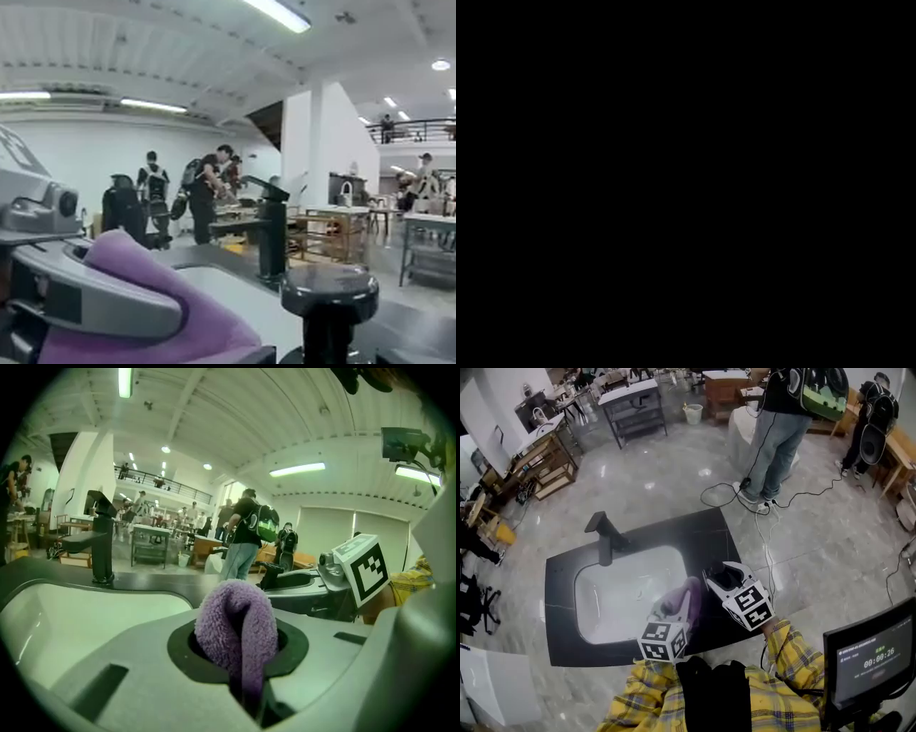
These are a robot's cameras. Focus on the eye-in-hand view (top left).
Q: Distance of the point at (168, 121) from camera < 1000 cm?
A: yes
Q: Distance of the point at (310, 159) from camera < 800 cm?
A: yes
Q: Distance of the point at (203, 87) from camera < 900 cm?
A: yes
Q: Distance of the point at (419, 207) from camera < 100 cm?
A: no
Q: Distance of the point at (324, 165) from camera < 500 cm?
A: yes
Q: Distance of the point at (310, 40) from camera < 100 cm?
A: no
